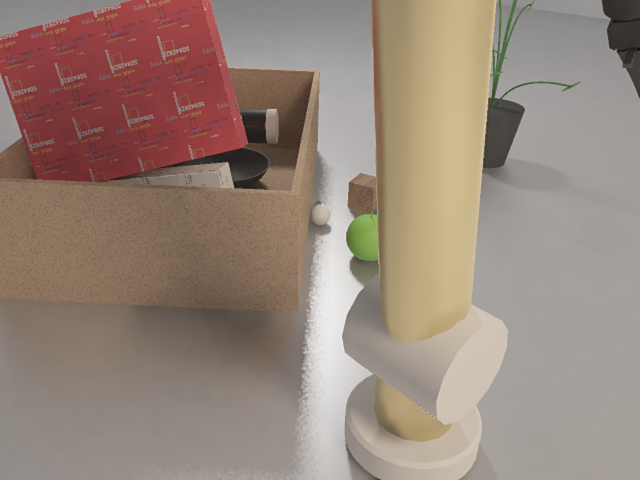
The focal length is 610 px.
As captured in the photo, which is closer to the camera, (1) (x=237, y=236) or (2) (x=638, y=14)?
(2) (x=638, y=14)

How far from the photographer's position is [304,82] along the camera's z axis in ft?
4.068

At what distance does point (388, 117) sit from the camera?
1.332 ft

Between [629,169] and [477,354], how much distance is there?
950 mm

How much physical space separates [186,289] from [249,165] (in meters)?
0.440

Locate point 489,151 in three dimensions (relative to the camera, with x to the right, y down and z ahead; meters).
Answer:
(0.343, -0.179, 1.231)

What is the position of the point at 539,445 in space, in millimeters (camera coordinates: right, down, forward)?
(221, 207, 613)

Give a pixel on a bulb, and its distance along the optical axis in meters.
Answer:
(320, 213), 0.992 meters

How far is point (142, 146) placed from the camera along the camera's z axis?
0.828 m

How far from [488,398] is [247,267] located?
325 millimetres

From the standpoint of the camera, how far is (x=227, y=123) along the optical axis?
0.814 metres

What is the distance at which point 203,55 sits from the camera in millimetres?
795

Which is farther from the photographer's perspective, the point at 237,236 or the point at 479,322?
the point at 237,236

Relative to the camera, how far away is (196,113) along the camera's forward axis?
81.3cm

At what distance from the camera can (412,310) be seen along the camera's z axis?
19.24 inches

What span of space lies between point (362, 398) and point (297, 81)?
79.6cm

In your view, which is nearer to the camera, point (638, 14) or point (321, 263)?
point (638, 14)

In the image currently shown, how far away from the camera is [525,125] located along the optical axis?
1509 millimetres
